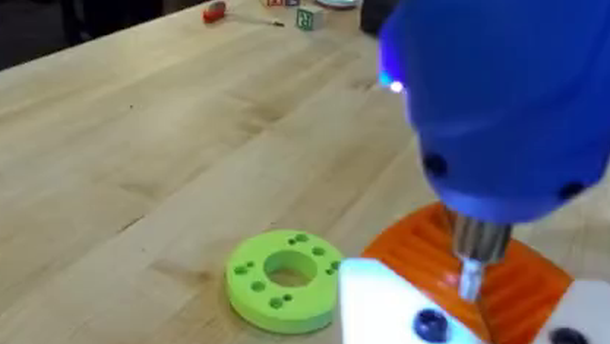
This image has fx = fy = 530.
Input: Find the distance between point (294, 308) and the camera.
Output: 13.6 inches
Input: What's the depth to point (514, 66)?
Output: 3.3 inches
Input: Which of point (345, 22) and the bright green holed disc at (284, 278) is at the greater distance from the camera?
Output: point (345, 22)
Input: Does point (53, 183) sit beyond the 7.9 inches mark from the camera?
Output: yes
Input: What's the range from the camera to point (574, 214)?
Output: 19.8 inches
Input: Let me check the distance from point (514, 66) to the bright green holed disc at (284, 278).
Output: 12.7 inches
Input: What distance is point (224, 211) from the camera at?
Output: 17.9 inches
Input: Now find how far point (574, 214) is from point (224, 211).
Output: 13.0 inches
